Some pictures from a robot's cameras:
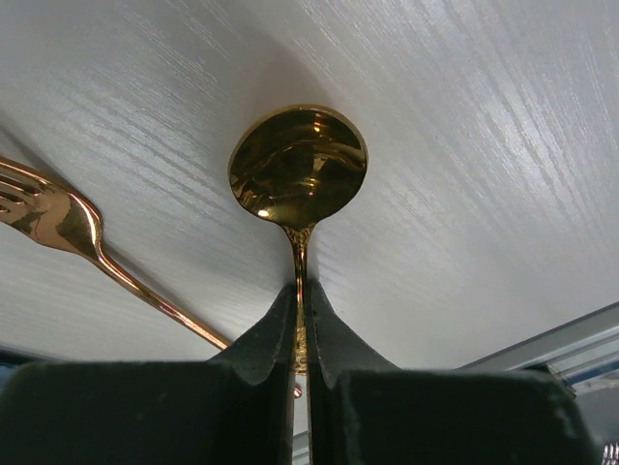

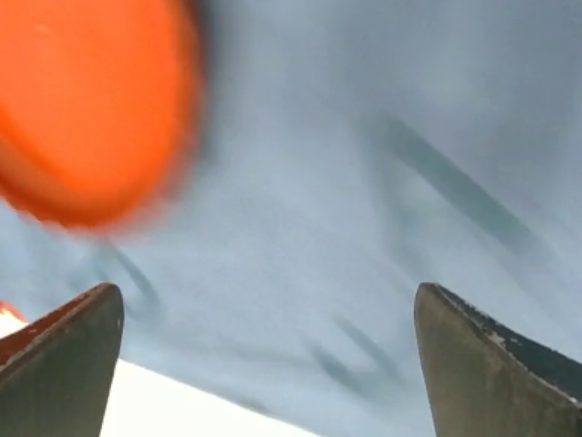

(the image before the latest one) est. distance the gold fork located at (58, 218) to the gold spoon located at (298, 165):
3 inches
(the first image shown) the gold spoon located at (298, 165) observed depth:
4 inches
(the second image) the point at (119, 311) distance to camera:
6 inches
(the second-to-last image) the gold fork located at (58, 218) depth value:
4 inches
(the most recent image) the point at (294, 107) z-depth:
8 inches
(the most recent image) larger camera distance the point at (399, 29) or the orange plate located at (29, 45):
The orange plate located at (29, 45)
